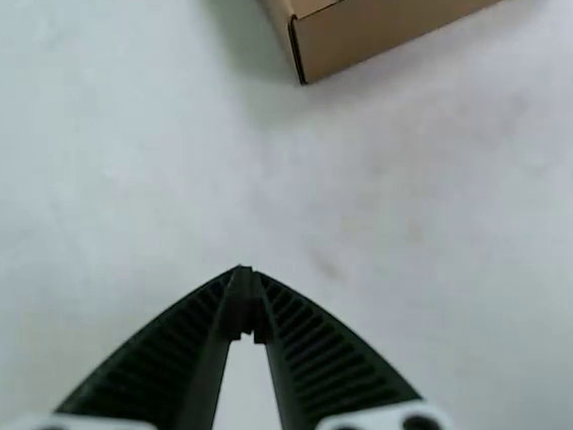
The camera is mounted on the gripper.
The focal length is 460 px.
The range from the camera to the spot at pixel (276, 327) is 10.6 cm.
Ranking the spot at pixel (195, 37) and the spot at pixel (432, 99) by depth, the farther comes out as the spot at pixel (195, 37).
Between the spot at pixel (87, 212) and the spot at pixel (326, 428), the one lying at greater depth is the spot at pixel (87, 212).
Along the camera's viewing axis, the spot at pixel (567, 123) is 22.3 cm out.
